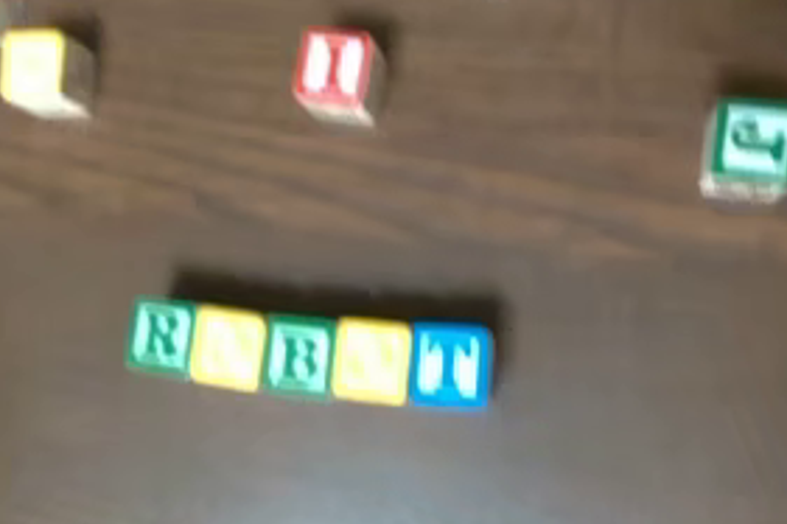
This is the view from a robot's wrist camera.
Q: how far away is the green-faced cube @ [751, 130] from the camera in this shot
In centimetres, please. Just the number.
A: 34.0
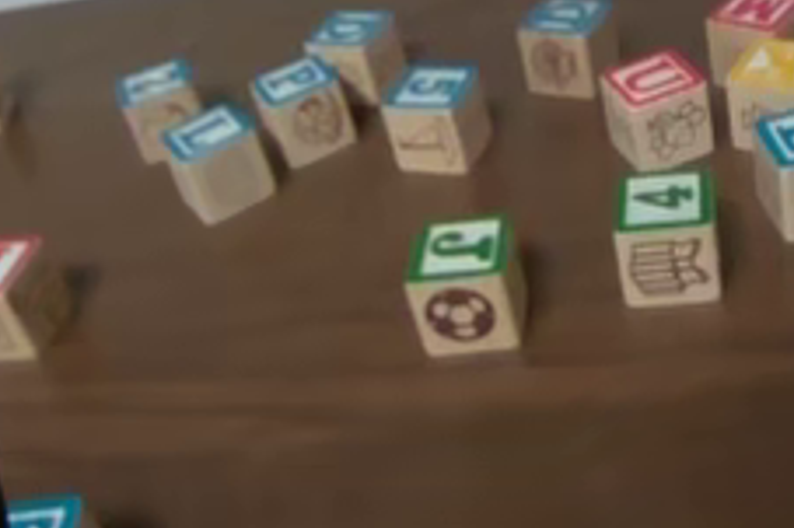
Q: how far away is the green-faced cube @ [669, 208] from the camera in this shot
In centimetres, please. Just the number.
A: 34.7
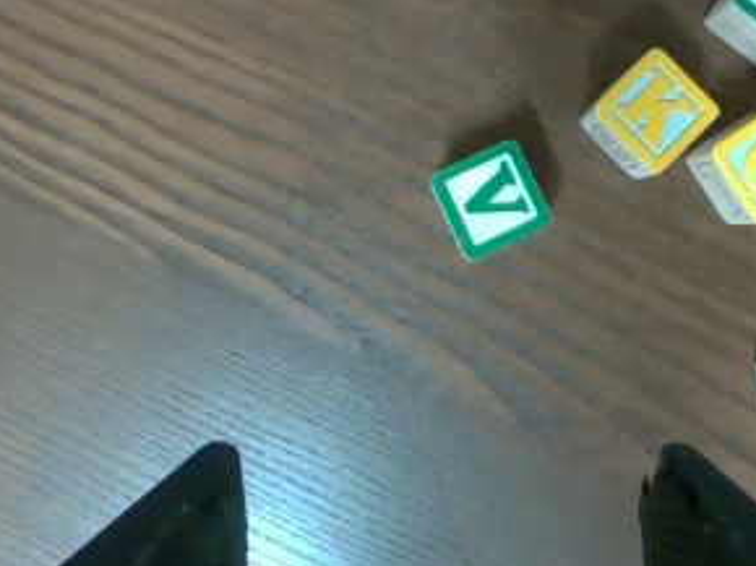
Q: how far away is the yellow-faced cube @ [650, 116] from the camera in this shot
In centimetres, please. Just the number.
A: 27.1
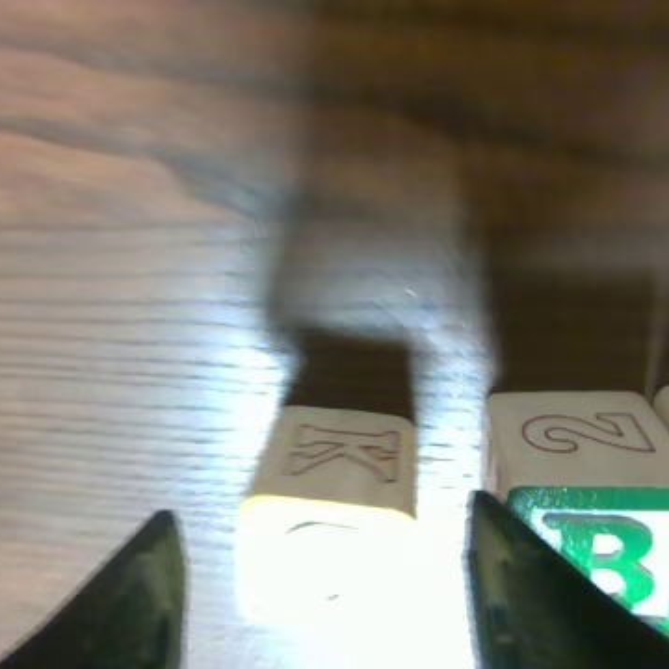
Q: how far away is the green cube @ [630, 532] from the camera in this shot
In centimetres, please. Just the number.
A: 9.2
